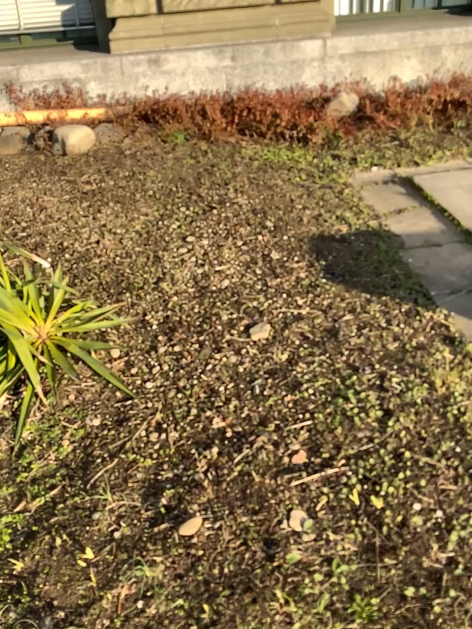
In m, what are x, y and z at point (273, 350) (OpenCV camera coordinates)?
(0.14, 0.13, 2.30)

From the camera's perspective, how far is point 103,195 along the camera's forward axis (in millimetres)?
3882

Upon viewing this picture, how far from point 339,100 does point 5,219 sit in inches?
108

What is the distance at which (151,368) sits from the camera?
2.24 meters

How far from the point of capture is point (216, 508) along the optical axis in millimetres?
1652

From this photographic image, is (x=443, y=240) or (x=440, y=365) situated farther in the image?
(x=443, y=240)

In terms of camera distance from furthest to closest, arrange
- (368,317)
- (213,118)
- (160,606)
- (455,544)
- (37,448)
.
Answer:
(213,118), (368,317), (37,448), (455,544), (160,606)

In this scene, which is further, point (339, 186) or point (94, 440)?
point (339, 186)

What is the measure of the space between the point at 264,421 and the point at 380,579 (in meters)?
0.62

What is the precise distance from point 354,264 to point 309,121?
89.8 inches

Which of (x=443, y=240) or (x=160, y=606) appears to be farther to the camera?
(x=443, y=240)

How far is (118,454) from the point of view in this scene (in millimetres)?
1872

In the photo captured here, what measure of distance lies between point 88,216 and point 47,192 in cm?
59

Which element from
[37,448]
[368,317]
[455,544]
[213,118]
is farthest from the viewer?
[213,118]

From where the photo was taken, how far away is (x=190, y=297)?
2700mm

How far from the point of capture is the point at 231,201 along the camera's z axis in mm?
3717

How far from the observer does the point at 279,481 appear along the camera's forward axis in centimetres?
172

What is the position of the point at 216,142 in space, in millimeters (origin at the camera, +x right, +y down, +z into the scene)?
(-146, -1318, 4815)

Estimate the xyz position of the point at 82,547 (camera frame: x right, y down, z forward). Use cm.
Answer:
(-39, 59, 159)

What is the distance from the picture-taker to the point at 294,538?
1559mm

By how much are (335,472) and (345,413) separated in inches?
10.5

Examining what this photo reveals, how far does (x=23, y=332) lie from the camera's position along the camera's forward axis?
218 centimetres

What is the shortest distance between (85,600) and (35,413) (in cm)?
76
